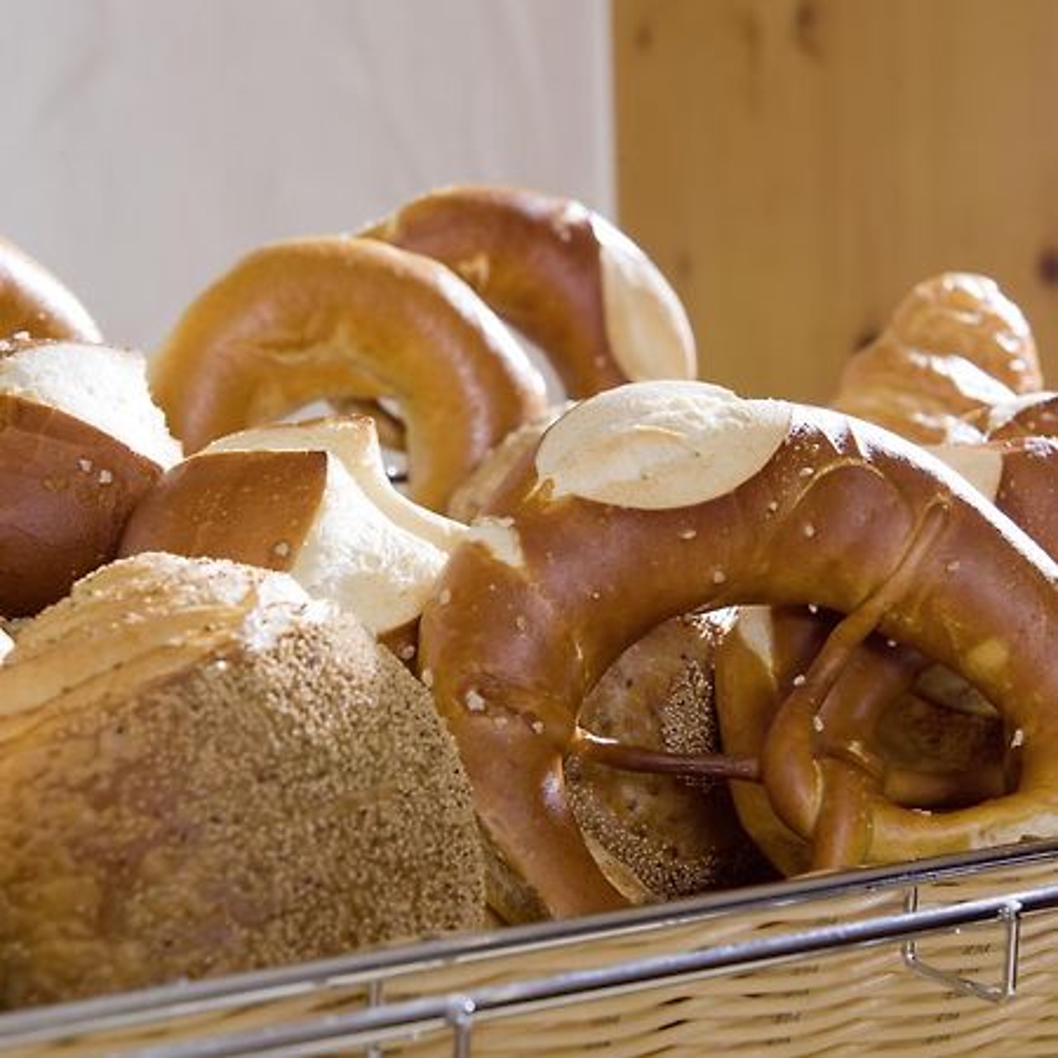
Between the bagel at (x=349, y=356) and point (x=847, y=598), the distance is 234 millimeters.
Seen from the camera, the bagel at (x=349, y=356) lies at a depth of 863 millimeters.
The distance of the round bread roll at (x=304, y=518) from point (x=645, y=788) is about 106 millimeters.
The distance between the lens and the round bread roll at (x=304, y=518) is 690 millimeters.
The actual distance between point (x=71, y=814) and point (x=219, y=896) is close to 33 millimeters.
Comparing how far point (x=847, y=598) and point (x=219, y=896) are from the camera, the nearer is point (x=219, y=896).
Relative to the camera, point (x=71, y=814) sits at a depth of 548 millimeters.
